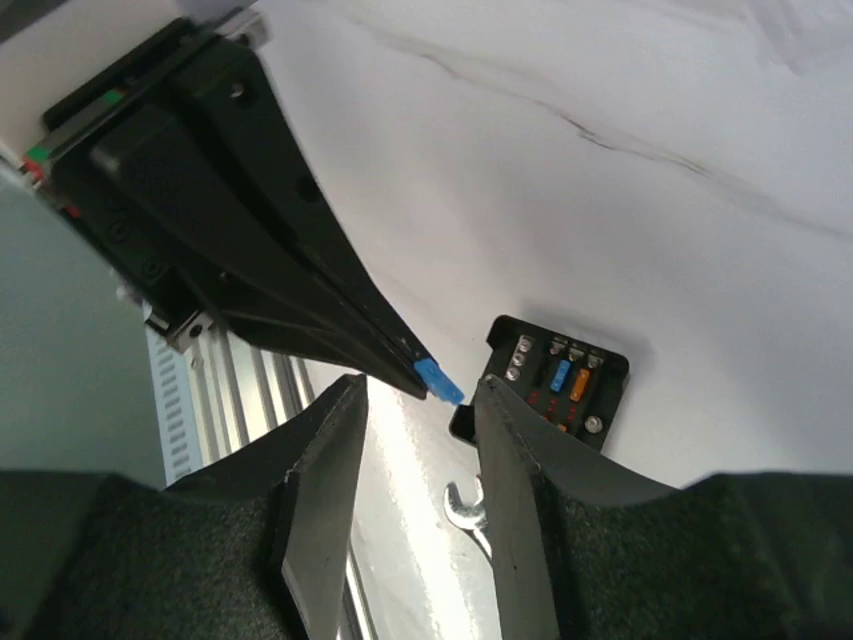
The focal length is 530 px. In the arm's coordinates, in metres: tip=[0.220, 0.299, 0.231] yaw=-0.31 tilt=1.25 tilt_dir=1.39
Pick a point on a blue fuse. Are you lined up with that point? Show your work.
Blue fuse: at (440, 380)
Going straight down, the gripper lands at: (539, 456)
Error right in the picture ≈ -0.002 m
Error up in the picture ≈ 0.009 m
Picture right, in the arm's axes = (cos(yaw), sin(yaw)) = (cos(-0.31), sin(-0.31)) = (0.952, -0.305)
Picture up, in the arm's axes = (-sin(yaw), cos(yaw)) = (0.305, 0.952)
Move = error right × picture right + error up × picture up = -0.002 × (0.952, -0.305) + 0.009 × (0.305, 0.952) = (0.001, 0.009) m
New position = tip + move = (0.220, 0.299) + (0.001, 0.009) = (0.221, 0.308) m
Length of the move = √(0.001² + 0.009²) = 0.009 m
Lined up (within 0.02 m)? 0.009 < 0.02, so yes
